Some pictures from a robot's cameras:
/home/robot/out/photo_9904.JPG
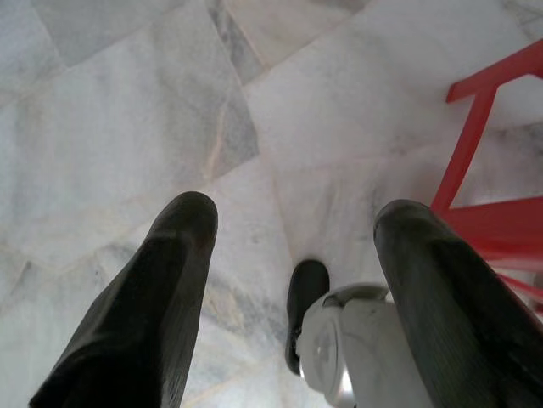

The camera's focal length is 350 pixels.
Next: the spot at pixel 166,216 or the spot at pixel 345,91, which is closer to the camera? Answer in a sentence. Of the spot at pixel 166,216 and the spot at pixel 345,91, the one in front from the camera's view is the spot at pixel 166,216.
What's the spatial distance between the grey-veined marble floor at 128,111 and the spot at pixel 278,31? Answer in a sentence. From the grey-veined marble floor at 128,111 to the spot at pixel 278,31 it is 12.9 in.
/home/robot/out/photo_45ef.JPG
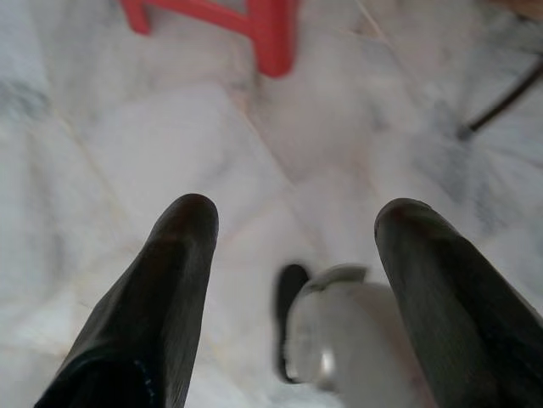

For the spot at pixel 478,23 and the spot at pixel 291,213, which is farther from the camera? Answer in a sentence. Between the spot at pixel 478,23 and the spot at pixel 291,213, the more distant from the lens is the spot at pixel 478,23.
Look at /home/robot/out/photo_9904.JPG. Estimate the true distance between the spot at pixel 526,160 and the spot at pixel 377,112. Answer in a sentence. The Euclidean distance from the spot at pixel 526,160 to the spot at pixel 377,112 measures 11.3 in.
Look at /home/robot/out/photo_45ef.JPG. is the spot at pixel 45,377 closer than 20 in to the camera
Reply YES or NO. NO
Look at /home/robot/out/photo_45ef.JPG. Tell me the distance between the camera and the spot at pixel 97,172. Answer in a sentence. From the lens, the spot at pixel 97,172 is about 25.3 in away.
